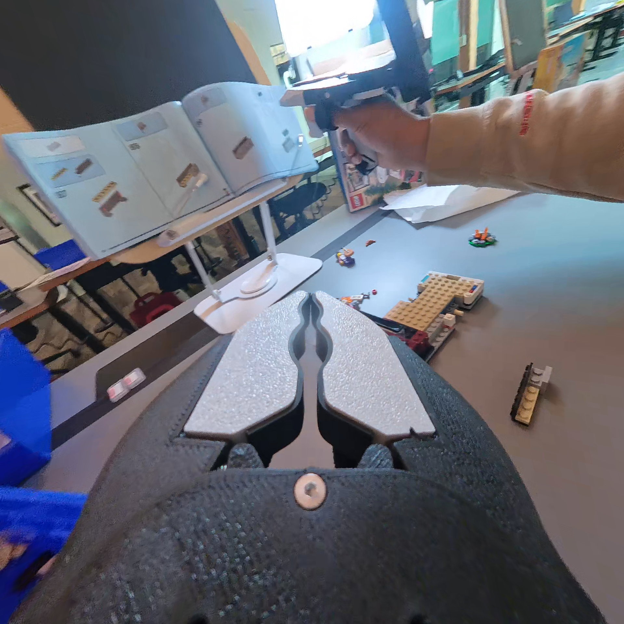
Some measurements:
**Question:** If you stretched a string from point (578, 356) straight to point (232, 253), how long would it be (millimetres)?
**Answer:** The estimated distance from point (232, 253) to point (578, 356) is 2846 millimetres.

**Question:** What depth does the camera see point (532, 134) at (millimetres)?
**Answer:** Point (532, 134) is at a depth of 262 millimetres.

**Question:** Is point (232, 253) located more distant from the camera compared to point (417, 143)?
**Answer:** yes

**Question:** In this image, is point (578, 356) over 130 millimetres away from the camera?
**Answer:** yes

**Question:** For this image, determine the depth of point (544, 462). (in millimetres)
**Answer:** The camera is separated from point (544, 462) by 171 millimetres.

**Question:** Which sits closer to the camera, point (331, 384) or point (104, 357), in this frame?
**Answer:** Looking at point (331, 384) and point (104, 357), the camera sits closer to point (331, 384).

